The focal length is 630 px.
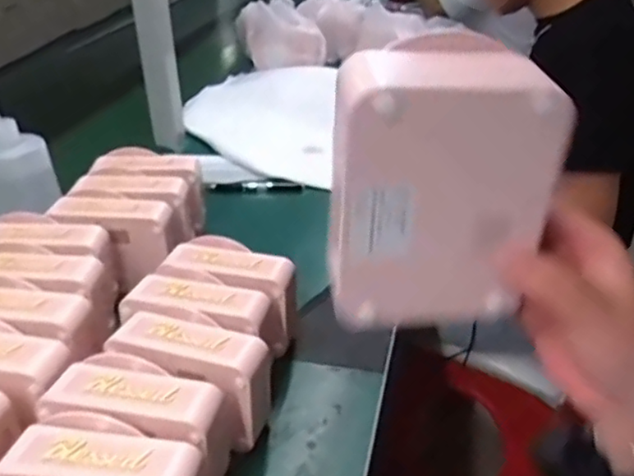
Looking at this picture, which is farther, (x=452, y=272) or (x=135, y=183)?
(x=135, y=183)

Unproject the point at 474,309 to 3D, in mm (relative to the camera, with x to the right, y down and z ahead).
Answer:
(81, 37, 316)

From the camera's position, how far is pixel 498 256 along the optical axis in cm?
29.1

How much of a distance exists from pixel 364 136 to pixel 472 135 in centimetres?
4.5

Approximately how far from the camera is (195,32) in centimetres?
204.3

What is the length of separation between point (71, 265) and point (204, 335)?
16.2 centimetres

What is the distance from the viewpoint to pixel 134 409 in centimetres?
46.2

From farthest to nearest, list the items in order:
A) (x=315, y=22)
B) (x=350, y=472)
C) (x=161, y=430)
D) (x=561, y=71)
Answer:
(x=315, y=22), (x=561, y=71), (x=350, y=472), (x=161, y=430)

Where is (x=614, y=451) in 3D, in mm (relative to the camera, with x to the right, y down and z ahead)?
(161, 116, 321)

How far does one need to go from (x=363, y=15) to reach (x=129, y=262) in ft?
2.877

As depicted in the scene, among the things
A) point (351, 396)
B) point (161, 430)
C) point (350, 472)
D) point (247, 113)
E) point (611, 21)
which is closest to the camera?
point (161, 430)

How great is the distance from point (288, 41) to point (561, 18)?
59.7cm

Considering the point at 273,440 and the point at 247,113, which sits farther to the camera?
the point at 247,113

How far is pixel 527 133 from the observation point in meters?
0.255

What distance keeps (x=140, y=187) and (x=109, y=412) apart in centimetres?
32.5

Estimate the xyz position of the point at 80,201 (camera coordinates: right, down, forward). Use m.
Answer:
(-0.246, -0.038, 0.705)

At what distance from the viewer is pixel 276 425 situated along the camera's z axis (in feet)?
1.902

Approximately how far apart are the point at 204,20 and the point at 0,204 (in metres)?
1.516

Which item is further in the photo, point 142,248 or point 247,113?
point 247,113

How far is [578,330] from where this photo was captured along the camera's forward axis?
294mm

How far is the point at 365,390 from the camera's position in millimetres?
606

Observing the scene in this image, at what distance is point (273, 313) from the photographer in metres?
0.605

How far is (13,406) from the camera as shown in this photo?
19.38 inches
